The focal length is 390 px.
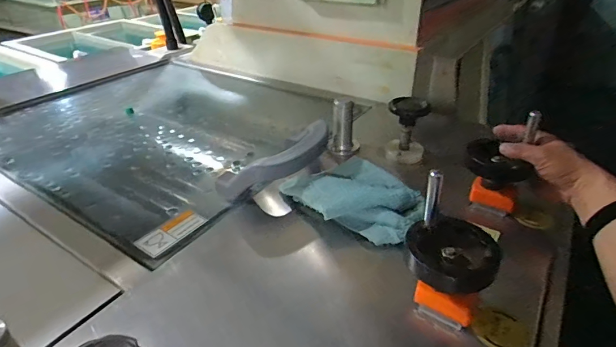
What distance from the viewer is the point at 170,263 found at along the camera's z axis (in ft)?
1.74

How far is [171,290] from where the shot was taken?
0.49m

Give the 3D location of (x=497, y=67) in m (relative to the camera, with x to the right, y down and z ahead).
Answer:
(0.812, -0.454, 1.653)

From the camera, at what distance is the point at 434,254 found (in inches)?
16.84

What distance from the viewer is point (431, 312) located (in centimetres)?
45.5

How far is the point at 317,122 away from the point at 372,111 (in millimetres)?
303

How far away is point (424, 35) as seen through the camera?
1362 millimetres

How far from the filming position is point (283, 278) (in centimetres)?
48.6

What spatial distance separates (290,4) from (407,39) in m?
0.37

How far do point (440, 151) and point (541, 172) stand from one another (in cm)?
50.0

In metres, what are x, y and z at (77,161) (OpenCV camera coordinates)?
(-0.472, -0.024, 0.791)

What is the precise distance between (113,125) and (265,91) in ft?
1.51

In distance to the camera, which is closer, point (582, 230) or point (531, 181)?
point (582, 230)

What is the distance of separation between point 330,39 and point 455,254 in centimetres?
80.0

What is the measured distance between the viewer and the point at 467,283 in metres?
0.39

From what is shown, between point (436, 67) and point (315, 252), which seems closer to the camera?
point (315, 252)

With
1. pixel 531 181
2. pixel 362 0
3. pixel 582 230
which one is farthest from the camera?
pixel 362 0

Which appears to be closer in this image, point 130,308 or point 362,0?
point 130,308

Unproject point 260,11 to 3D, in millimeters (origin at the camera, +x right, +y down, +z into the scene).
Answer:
(-143, -490, 1169)

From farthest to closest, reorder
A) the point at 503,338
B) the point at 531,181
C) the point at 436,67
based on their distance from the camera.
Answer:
1. the point at 436,67
2. the point at 531,181
3. the point at 503,338

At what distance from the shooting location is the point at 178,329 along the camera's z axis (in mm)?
447

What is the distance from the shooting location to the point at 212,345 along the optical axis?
0.43 m

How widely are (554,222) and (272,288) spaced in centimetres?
47.9
